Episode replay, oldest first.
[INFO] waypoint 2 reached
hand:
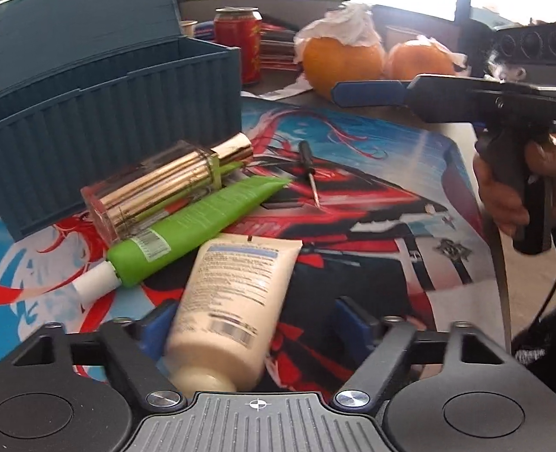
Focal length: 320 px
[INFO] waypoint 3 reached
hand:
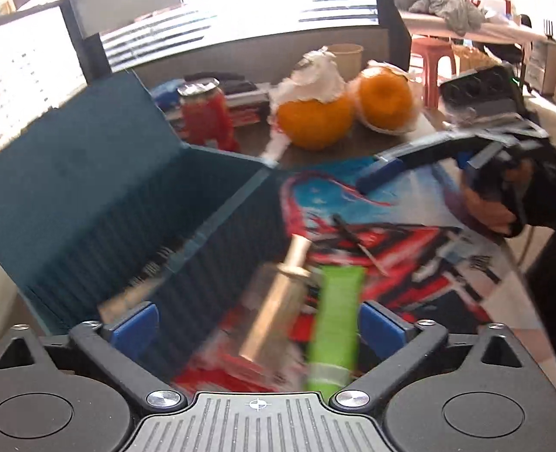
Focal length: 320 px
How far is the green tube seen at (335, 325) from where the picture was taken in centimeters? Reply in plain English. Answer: The green tube seen at (335, 325) appears at a camera distance of 23.4 cm.
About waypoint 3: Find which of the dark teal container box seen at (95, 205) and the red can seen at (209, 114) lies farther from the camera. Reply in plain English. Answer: Depth comparison of the dark teal container box seen at (95, 205) and the red can seen at (209, 114): the farther is the red can.
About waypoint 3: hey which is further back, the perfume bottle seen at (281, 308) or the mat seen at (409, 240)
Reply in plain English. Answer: Between the perfume bottle seen at (281, 308) and the mat seen at (409, 240), the object deeper in the scene is the mat.
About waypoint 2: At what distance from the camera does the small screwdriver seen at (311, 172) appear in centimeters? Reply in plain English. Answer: The distance between the lens and the small screwdriver seen at (311, 172) is 25.9 cm.
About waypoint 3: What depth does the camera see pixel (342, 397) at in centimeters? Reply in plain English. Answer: The estimated depth of pixel (342, 397) from the camera is 6.2 cm.
